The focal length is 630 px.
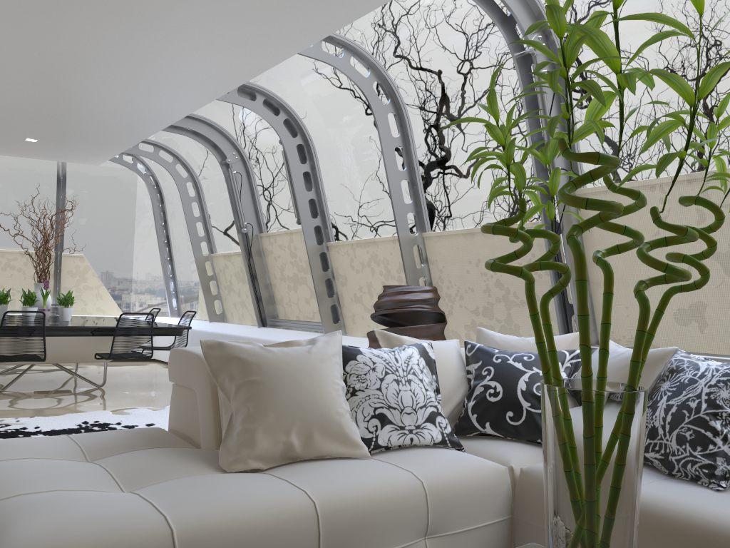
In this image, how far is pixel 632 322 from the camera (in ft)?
14.0

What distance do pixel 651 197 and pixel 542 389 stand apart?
3.15 m

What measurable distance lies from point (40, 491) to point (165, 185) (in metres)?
8.83

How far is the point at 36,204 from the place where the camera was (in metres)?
9.88

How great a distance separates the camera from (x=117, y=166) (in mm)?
9977

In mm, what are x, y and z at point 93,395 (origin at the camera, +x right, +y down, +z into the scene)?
(-2912, 1302, 6770)

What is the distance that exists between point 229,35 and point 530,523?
3605mm

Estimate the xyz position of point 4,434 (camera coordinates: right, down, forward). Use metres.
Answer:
(-2.70, 1.20, 4.74)

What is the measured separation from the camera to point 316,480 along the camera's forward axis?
7.04 ft

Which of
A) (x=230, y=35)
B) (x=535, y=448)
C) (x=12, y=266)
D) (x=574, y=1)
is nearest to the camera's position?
(x=535, y=448)

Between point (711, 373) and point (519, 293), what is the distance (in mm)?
2591

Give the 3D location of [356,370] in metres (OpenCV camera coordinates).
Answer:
(-0.04, 0.41, 2.70)

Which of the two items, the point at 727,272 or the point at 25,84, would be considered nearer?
the point at 727,272

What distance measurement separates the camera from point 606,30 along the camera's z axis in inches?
157

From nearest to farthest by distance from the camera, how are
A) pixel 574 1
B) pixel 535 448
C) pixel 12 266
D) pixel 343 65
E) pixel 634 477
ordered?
pixel 634 477 < pixel 535 448 < pixel 574 1 < pixel 343 65 < pixel 12 266

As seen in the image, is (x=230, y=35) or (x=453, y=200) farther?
(x=453, y=200)

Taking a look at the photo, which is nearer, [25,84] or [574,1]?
[574,1]

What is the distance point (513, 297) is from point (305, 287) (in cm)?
310

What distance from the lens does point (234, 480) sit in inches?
82.3

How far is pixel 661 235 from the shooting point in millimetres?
3980

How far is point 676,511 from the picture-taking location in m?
2.04

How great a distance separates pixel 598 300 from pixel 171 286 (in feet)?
26.9

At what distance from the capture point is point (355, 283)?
6.68 metres
